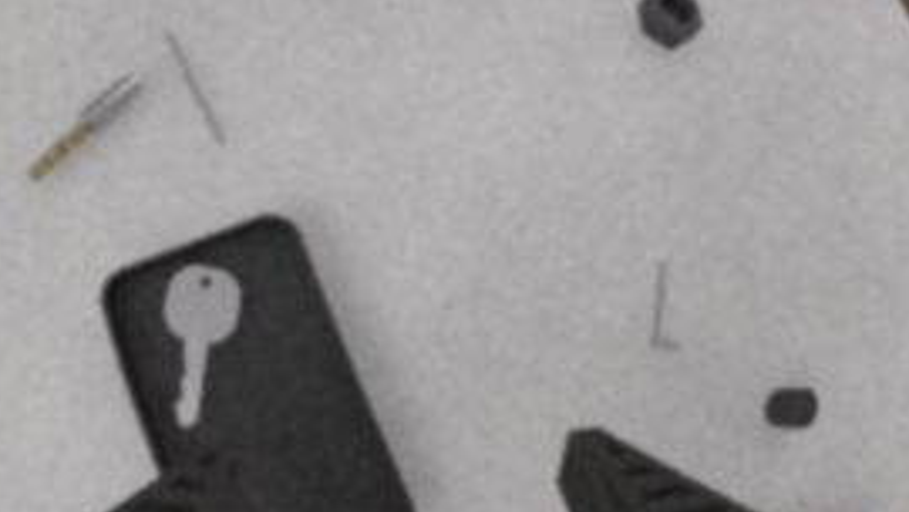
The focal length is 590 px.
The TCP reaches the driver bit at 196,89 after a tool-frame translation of 7.1 cm left, 5.8 cm up and 13.1 cm forward.
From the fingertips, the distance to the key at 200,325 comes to 10.4 cm.
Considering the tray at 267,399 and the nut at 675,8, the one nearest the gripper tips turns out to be the tray.
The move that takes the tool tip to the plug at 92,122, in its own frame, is 10.8 cm left, 4.8 cm up and 11.6 cm forward.
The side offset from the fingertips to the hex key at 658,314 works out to 9.8 cm right.
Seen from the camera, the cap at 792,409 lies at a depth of 16.8 cm.
